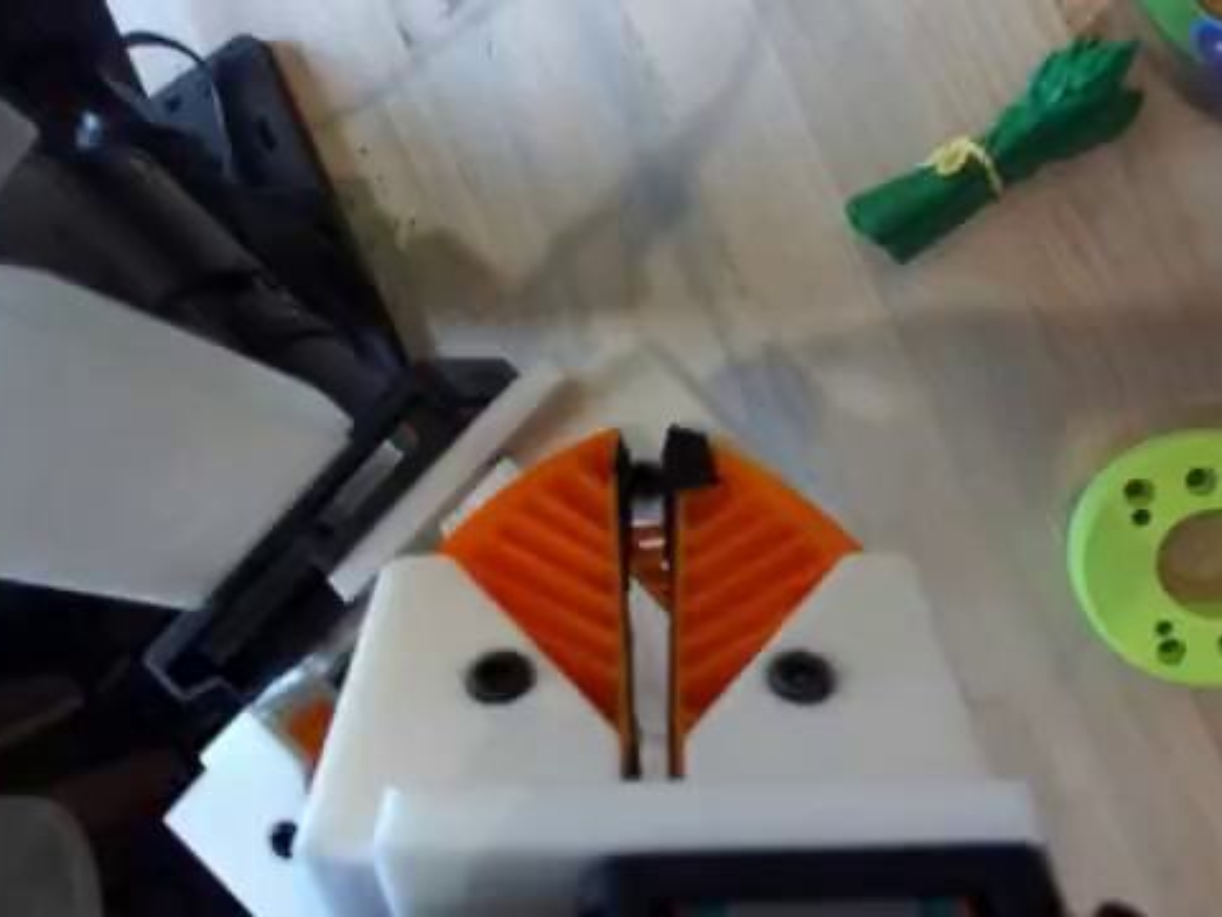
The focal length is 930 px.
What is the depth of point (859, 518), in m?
0.376
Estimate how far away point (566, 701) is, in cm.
12.1
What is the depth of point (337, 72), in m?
0.421
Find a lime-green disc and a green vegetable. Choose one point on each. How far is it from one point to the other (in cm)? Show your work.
Lime-green disc: pixel (1218, 554), depth ≈ 33.9 cm
Green vegetable: pixel (1001, 141), depth ≈ 32.7 cm
Difference in the image plane ≈ 16.9 cm
Depth difference = 33.9 - 32.7 = 1.2 cm
Straight-line distance = √(difference in the image plane² + depth difference²) = √(16.9² + 1.2²) = 16.9 cm
